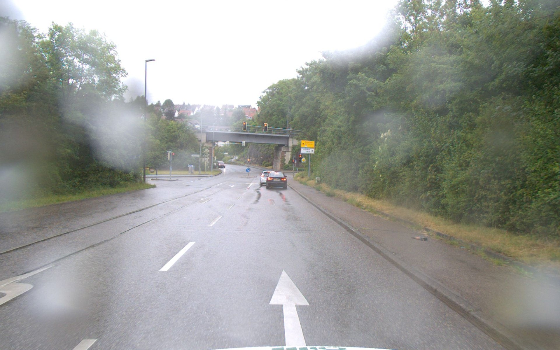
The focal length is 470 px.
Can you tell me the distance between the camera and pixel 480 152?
12459 millimetres

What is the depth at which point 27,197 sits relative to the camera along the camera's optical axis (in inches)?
792

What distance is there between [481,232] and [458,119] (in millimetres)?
5551

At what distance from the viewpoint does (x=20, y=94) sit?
2239 cm

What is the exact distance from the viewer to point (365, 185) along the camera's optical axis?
1037 inches

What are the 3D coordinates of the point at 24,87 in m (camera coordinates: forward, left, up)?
(22.21, 12.25, 3.81)

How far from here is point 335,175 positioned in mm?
37744

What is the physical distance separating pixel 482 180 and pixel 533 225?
1831mm

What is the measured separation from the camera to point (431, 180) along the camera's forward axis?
15.8 meters

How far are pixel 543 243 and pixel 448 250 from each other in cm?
181

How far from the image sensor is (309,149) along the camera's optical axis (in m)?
55.6

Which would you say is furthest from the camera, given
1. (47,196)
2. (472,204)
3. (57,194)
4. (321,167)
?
(321,167)

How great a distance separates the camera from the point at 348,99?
88.5ft

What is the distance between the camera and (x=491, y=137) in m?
11.6

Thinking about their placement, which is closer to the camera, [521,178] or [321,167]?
[521,178]

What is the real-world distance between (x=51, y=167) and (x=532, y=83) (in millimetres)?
20283

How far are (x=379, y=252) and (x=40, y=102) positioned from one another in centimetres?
2157

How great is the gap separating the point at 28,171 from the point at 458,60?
57.6ft

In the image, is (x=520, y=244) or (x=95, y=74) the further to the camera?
(x=95, y=74)

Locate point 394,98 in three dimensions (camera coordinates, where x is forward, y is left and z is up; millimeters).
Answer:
(21162, -4935, 3170)

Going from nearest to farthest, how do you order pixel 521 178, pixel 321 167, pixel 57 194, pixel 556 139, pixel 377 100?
pixel 556 139 → pixel 521 178 → pixel 57 194 → pixel 377 100 → pixel 321 167

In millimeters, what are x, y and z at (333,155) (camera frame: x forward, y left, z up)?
(38337, -3968, 1339)

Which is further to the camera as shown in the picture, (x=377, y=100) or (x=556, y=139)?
(x=377, y=100)
